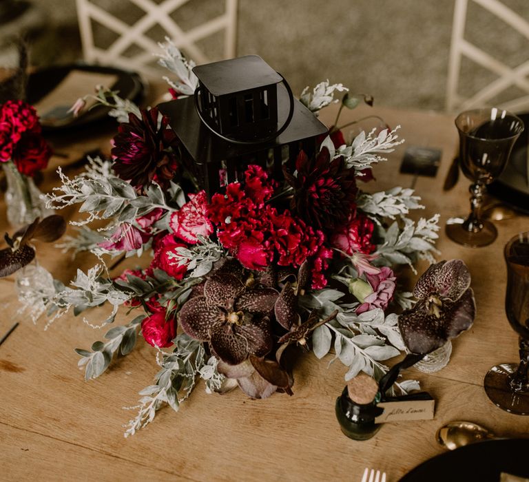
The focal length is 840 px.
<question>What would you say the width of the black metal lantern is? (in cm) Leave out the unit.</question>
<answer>13.2</answer>
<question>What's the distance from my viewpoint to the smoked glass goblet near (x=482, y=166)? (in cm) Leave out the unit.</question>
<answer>90.7</answer>
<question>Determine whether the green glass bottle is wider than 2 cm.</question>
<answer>Yes</answer>
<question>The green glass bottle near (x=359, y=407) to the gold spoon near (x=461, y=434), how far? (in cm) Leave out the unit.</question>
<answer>9.5</answer>
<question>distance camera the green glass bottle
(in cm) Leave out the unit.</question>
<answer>71.5</answer>
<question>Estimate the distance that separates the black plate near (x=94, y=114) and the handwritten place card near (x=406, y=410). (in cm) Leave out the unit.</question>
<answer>64.7</answer>
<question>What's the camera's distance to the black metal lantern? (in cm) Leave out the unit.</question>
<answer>77.1</answer>
